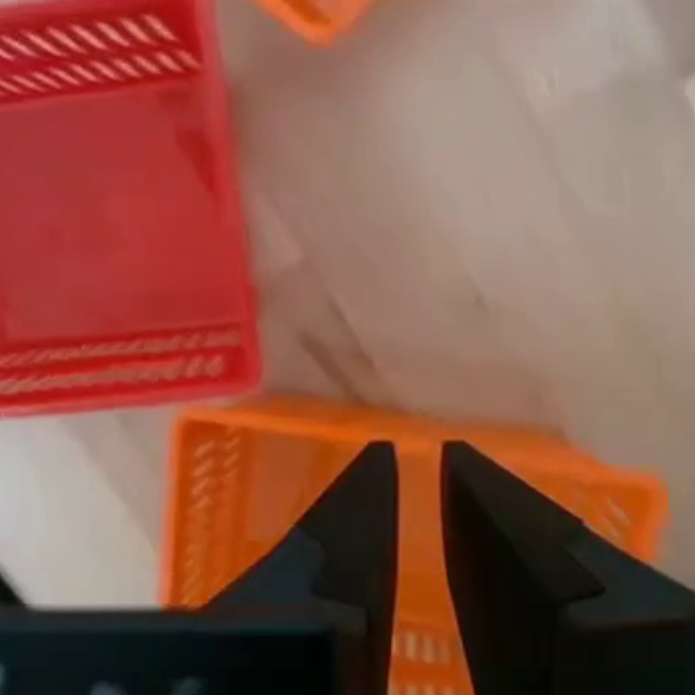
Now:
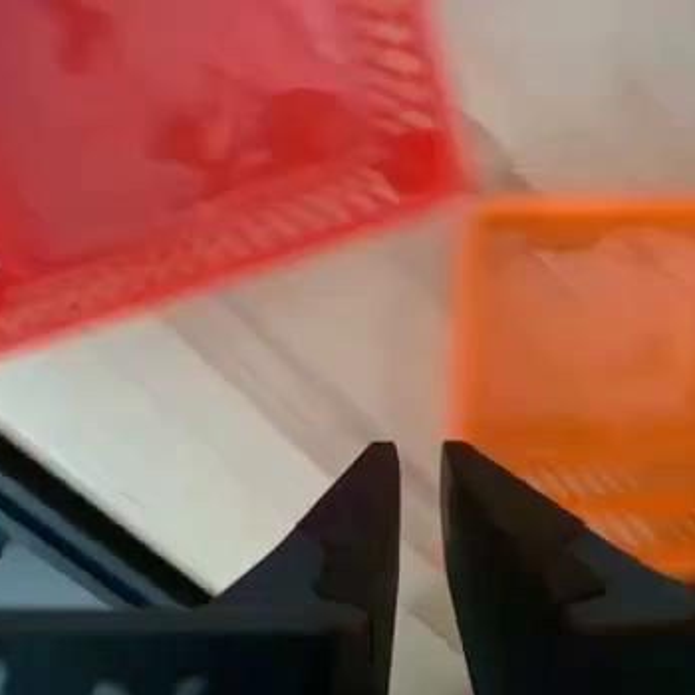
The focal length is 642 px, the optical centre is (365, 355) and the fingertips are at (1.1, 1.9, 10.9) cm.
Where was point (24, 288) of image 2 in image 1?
out of view
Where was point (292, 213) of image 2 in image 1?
[149, 363]
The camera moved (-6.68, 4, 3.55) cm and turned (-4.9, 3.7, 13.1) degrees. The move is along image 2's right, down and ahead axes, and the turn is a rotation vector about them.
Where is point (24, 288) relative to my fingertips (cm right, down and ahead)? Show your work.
Match in image 1: out of view, so can't triangulate
Estimated depth ≈ 19.3 cm
Right of the camera = (x - centre x) × depth / focal length = (24 - 365) × 19.3 / 642 = -10.3 cm
Down from the camera = (y - centre y) × depth / focal length = (288 - 355) × 19.3 / 642 = -2.0 cm
From the fingertips = (right, down, depth) - fingertips = (-10.3, -2.0, 19.3) - (1.1, 1.9, 10.9) = (-11.4, -3.9, 8.4) cm
Between the fingers? no
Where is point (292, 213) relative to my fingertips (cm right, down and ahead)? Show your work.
Match in image 1: (149, 363)
Lens distortion: small
Without the rotation = (149, 363) rotated by (4.9, -3.7, -13.1) degrees = (104, 363)
Parallax in x = 104 - 292 = -188 px
Pixels from centre = 104 - 365 = -261 px
Depth = (focal length × move right - pixels from centre × move ahead) / parallax = (642 × (-6.68) - (-261) × 3.55) / (-188) = (-4288.56 - (-926.55)) / (-188) = -3362.01 / (-188) = 17.9 cm
Right of the camera = (x - centre x) × depth / focal length = (292 - 365) × 17.9 / 642 = -2.0 cm
Down from the camera = (y - centre y) × depth / focal length = (213 - 355) × 17.9 / 642 = -4.0 cm
From the fingertips = (right, down, depth) - fingertips = (-2.0, -4.0, 17.9) - (1.1, 1.9, 10.9) = (-3.1, -5.9, 7.0) cm
Between the fingers? no
